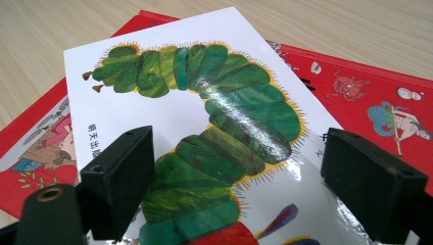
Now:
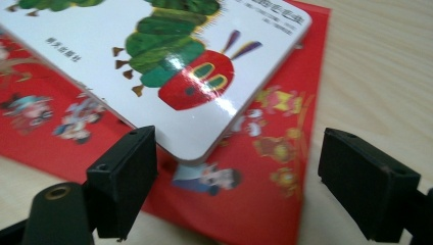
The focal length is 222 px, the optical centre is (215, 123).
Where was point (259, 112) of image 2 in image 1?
hidden
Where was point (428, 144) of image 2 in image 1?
out of view
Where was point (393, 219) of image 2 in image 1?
on the gripper
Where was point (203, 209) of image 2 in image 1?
out of view
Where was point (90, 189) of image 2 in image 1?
on the gripper
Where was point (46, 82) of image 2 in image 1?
hidden
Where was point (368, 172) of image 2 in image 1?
on the gripper
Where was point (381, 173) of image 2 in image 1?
on the gripper
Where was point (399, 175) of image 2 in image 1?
on the gripper
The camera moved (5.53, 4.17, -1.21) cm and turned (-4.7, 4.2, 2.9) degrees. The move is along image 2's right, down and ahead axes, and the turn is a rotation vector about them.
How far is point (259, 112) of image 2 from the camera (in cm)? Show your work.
In image 1: hidden, so can't triangulate
Depth ≈ 12.0 cm
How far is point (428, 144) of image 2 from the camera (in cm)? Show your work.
In image 1: out of view, so can't triangulate
Depth ≈ 12.5 cm
